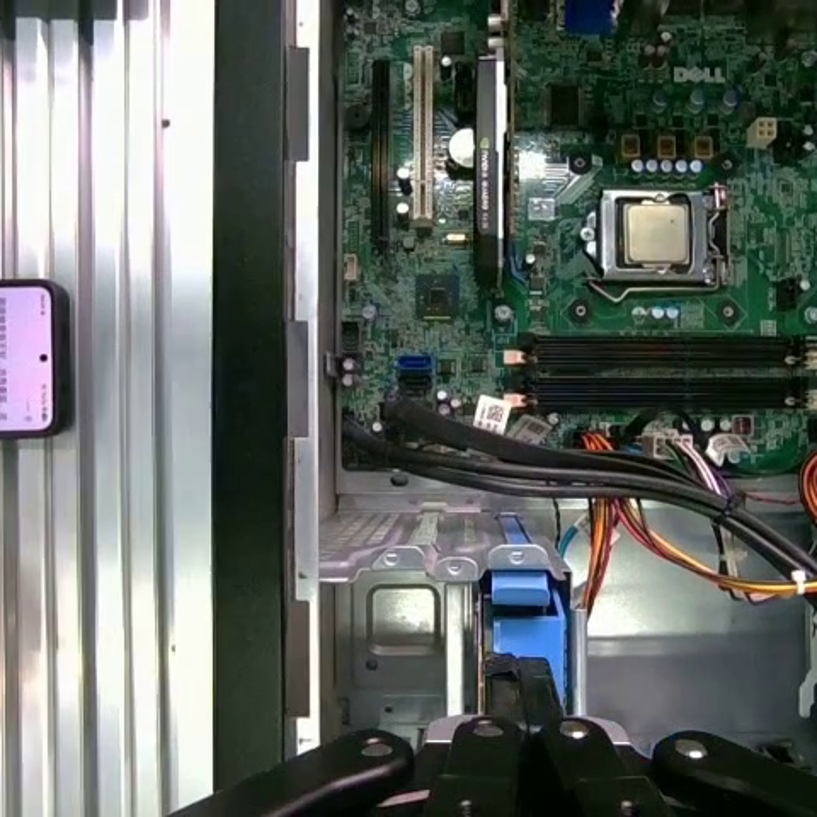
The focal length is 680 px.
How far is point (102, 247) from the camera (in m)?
0.349
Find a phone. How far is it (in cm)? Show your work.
Pixel: (4, 339)
Endpoints: (2, 281), (2, 438)
Size in pixels = 438 - 281 = 157 px
True size ≈ 7.8 cm
Depth = focal length × true size / size in pixels = 680 × 7.8 / 157 = 33.8 cm
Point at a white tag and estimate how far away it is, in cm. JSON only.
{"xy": [491, 412], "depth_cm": 26.6}
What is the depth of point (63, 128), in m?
0.349
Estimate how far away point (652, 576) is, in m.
0.351
